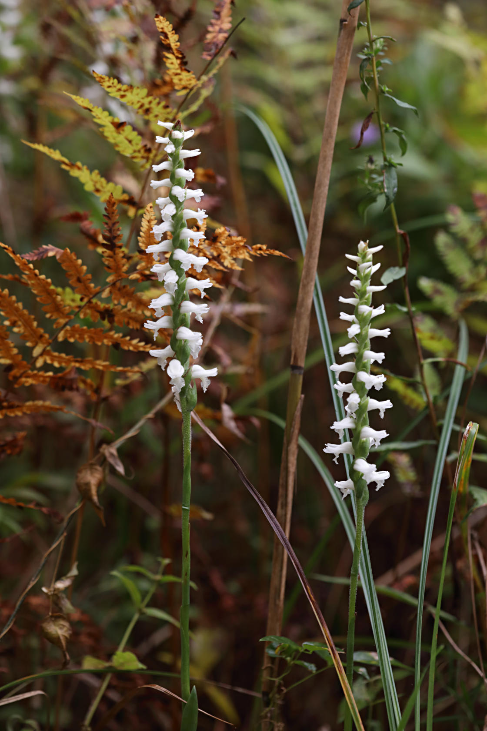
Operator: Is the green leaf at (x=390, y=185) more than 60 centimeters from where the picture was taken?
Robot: no
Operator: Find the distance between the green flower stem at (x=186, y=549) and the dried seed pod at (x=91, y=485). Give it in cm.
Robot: 6.1 centimeters
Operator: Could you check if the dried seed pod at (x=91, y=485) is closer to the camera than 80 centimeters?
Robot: yes
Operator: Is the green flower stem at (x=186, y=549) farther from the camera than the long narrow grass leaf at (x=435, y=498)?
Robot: no
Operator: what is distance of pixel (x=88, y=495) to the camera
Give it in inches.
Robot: 12.1 inches
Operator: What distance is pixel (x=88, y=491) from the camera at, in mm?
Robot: 307 millimeters
